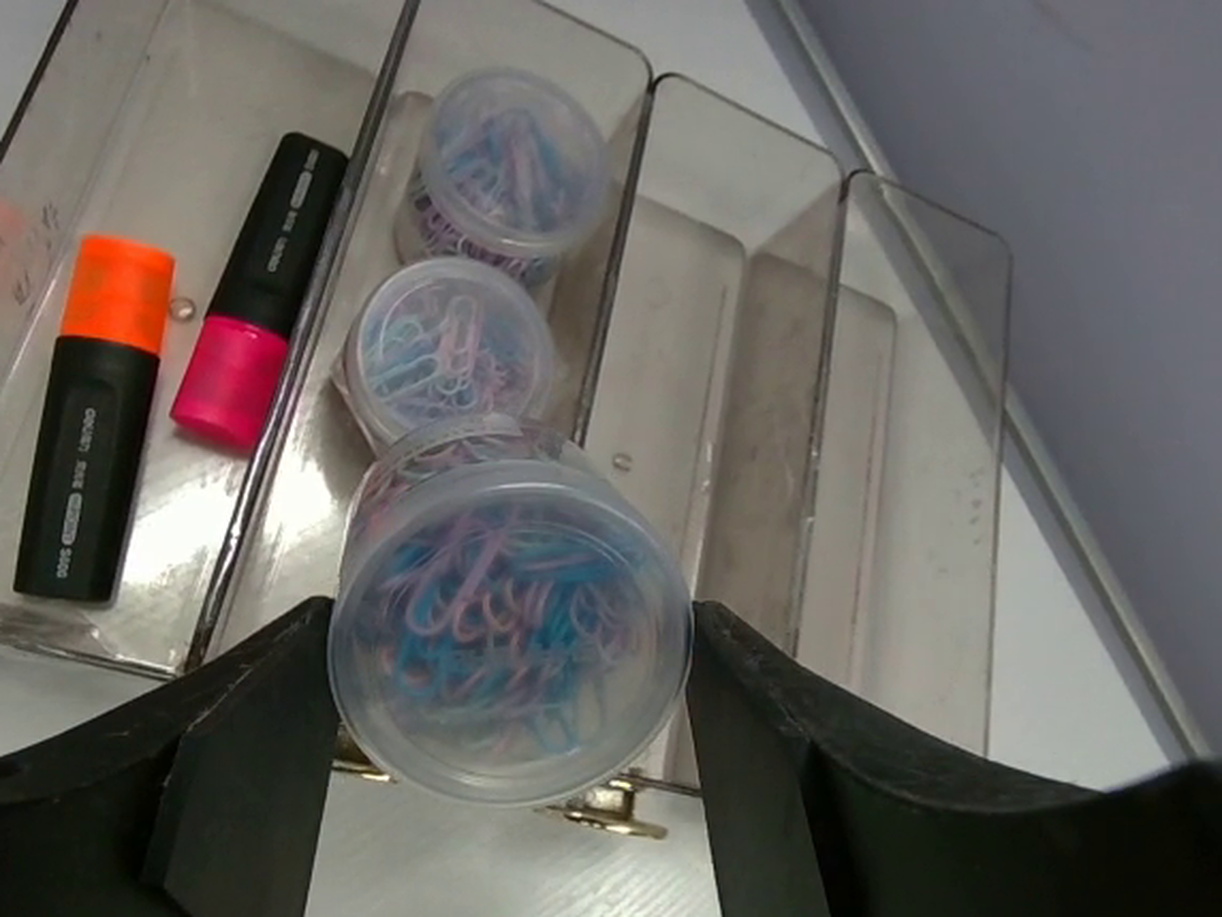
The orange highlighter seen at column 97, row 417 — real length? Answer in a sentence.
A ruler laid along the orange highlighter seen at column 97, row 417 would read about 10.5 centimetres.
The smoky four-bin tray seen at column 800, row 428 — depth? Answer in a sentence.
The smoky four-bin tray seen at column 800, row 428 sits 27.7 centimetres from the camera.
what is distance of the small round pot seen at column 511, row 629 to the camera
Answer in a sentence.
Measured from the camera, the small round pot seen at column 511, row 629 is 13.7 centimetres away.
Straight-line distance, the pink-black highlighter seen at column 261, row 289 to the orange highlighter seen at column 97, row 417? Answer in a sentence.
The segment joining the pink-black highlighter seen at column 261, row 289 and the orange highlighter seen at column 97, row 417 has a length of 6.1 centimetres.
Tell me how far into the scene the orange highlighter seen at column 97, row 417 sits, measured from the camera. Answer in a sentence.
Along the camera's viewing axis, the orange highlighter seen at column 97, row 417 is 23.3 centimetres out.
